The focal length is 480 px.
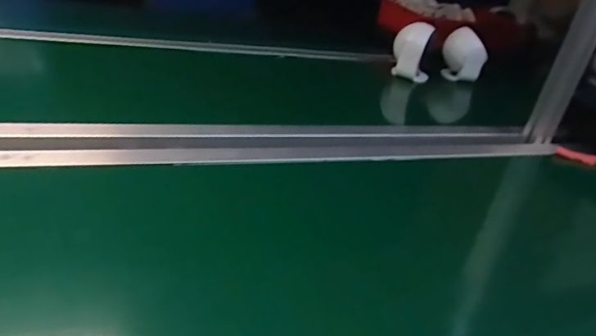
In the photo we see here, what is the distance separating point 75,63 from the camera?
222.9 centimetres

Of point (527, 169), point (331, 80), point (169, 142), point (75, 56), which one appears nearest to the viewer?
point (169, 142)

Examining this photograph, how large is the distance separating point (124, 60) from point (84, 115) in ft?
1.376

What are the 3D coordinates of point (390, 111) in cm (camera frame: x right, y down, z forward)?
(24.7, -15.2, 128.2)

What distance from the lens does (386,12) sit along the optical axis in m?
1.626

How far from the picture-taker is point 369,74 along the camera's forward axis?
4.714 feet

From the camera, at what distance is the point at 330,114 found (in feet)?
5.318

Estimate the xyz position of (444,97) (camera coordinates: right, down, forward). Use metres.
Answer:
(0.417, -0.201, 1.359)

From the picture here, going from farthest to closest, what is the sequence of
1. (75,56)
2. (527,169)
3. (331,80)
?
(75,56)
(331,80)
(527,169)

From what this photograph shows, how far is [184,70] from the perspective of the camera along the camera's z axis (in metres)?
2.084

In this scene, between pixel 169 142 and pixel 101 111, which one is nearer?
pixel 169 142

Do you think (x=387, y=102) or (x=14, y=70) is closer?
(x=387, y=102)

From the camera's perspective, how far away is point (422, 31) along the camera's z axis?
124.4 centimetres

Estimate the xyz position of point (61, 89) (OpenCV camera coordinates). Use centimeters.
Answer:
(-113.6, -37.6, 230.3)

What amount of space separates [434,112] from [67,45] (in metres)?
1.694

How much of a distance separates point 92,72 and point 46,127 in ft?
5.600

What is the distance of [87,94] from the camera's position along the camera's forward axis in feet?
7.591

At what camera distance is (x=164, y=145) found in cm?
73.8

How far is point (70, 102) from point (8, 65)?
0.308 metres

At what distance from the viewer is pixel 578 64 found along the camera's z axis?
110.7 cm

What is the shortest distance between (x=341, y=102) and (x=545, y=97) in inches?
24.76

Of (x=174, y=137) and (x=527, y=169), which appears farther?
(x=527, y=169)

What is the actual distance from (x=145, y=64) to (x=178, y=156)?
5.019 feet
